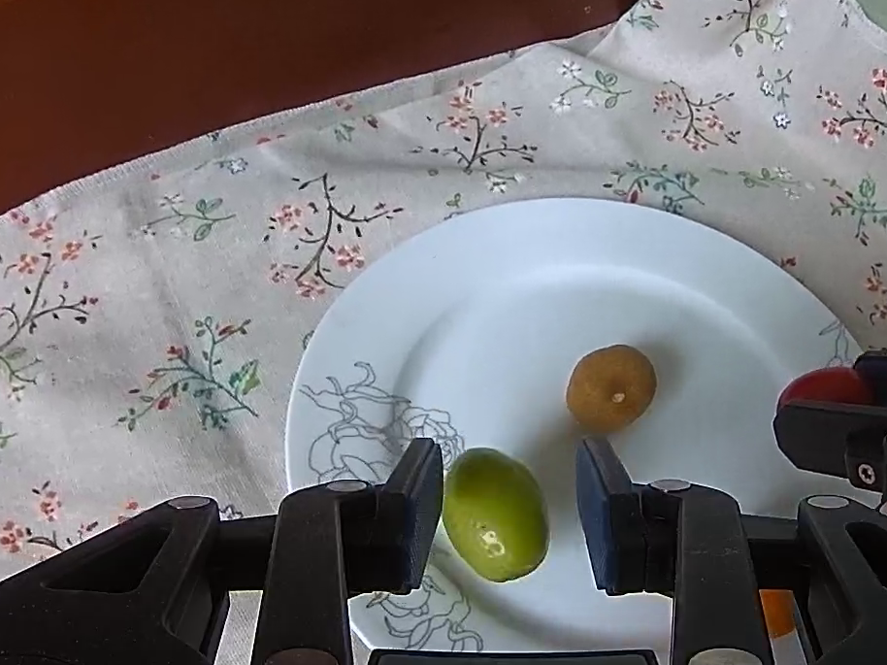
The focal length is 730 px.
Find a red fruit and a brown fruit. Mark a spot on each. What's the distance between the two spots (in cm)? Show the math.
Red fruit: pixel (829, 382), depth: about 18.0 cm
Brown fruit: pixel (612, 382), depth: about 21.8 cm
Offset across the image: about 5.4 cm
Depth offset = 21.8 - 18.0 = 3.8 cm
Distance = sqrt(offset across the image^2 + depth offset^2) = sqrt(5.4^2 + 3.8^2) = 6.6 cm
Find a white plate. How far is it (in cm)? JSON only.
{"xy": [456, 339], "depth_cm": 24.9}
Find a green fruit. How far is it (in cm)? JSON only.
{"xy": [510, 549], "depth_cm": 17.4}
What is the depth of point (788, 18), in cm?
33.8
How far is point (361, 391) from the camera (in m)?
0.222
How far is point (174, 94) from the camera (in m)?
0.269
